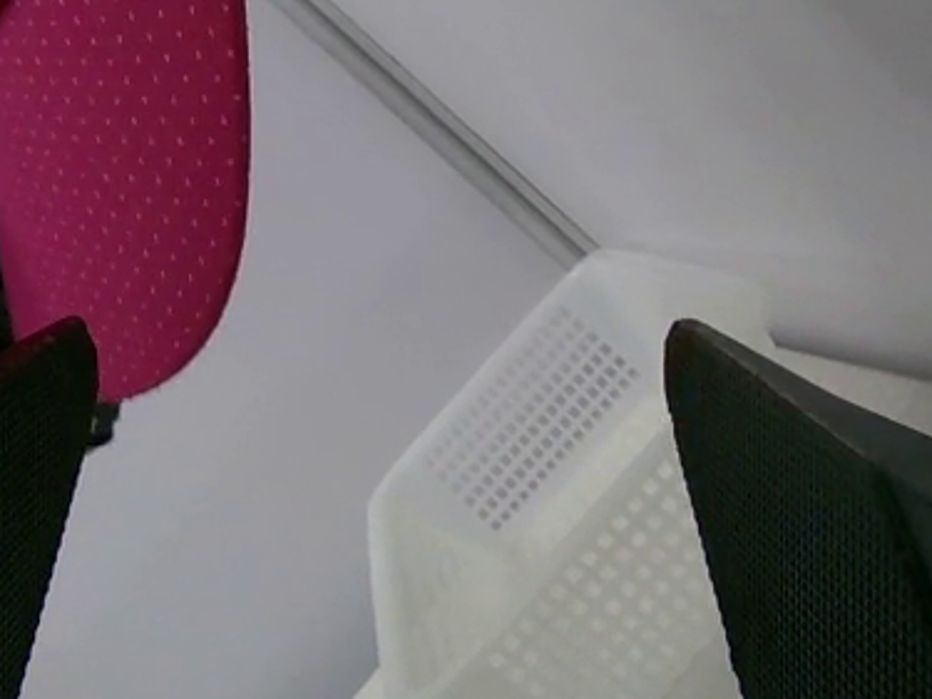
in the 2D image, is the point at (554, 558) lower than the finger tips Yes
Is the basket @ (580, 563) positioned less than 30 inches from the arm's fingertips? Yes
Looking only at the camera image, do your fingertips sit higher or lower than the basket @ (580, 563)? Higher
